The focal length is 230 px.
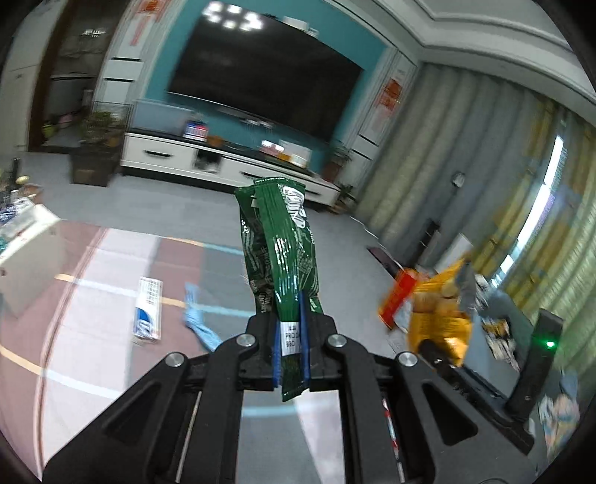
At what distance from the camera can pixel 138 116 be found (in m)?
1.33

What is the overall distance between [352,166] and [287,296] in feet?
8.94

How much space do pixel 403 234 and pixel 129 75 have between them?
10.257ft

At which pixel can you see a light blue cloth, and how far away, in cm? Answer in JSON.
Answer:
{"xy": [199, 320], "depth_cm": 37.0}

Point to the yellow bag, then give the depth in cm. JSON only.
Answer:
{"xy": [440, 317], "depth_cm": 19.0}

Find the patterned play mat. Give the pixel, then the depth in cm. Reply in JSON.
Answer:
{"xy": [123, 261], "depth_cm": 41.4}

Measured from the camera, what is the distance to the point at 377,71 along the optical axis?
75.26 inches

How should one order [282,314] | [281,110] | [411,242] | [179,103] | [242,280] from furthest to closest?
1. [411,242]
2. [281,110]
3. [179,103]
4. [242,280]
5. [282,314]

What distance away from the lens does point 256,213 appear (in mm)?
130

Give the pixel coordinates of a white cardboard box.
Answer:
(30, 257)

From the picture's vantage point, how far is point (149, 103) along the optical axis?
1303 millimetres

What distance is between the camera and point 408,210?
223.6 cm

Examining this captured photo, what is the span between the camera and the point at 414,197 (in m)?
2.18

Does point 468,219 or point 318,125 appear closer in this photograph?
point 468,219

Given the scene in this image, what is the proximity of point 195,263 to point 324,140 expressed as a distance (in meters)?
2.12

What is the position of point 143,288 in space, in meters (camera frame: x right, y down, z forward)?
(-0.277, 0.092, 0.367)

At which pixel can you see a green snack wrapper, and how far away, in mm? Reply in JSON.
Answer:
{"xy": [281, 257], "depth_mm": 114}

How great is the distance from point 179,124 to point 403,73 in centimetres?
256.6

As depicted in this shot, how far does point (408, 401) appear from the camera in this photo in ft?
0.16

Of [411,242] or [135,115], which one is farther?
[411,242]

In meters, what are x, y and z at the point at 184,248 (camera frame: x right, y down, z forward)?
(-0.269, 0.020, 0.544)

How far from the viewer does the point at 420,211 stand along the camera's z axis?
2093 millimetres

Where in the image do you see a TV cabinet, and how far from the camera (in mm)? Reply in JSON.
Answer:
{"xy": [209, 164], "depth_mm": 1785}
